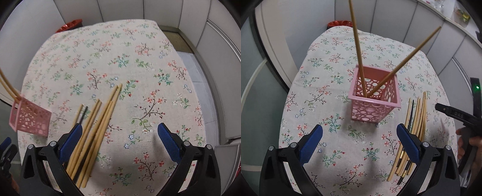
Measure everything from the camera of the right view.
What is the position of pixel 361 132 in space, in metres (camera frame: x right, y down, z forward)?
(0.004, 0.074, 0.200)

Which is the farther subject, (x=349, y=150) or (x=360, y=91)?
(x=360, y=91)

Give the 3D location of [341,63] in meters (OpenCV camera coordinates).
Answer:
(-0.062, -0.123, 0.295)

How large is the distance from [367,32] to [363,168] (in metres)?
1.113

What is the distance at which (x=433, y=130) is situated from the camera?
0.696 ft

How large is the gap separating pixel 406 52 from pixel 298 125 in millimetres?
537

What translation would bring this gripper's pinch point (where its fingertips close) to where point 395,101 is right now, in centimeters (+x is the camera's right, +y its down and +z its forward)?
(5.5, -3.2, 0.7)

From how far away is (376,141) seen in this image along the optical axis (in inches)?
7.57

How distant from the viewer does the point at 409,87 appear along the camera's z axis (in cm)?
28.4

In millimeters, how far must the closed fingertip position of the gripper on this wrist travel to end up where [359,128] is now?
79

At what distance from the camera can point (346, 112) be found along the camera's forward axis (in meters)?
0.220

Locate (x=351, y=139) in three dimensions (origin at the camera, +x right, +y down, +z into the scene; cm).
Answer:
(-1.9, 8.7, 18.9)

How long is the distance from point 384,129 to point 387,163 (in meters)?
0.084

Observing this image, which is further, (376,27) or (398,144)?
(376,27)

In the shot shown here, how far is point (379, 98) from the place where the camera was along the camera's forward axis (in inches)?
9.42

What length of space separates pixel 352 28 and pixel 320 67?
1.091 feet

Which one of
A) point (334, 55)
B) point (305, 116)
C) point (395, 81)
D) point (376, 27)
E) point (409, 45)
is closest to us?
point (395, 81)

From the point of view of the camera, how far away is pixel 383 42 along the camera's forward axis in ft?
1.331

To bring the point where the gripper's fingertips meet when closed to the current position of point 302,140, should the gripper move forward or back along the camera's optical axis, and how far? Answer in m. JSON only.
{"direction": "back", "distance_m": 0.060}

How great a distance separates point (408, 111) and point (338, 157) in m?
0.213

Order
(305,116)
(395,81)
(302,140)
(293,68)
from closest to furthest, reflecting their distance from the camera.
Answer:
(302,140)
(395,81)
(305,116)
(293,68)

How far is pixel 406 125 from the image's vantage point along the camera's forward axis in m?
0.216

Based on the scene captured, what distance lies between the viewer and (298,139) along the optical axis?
167 millimetres

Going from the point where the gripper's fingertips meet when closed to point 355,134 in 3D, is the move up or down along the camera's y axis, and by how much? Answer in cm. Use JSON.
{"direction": "down", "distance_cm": 4.1}

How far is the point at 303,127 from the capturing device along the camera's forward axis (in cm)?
18.4
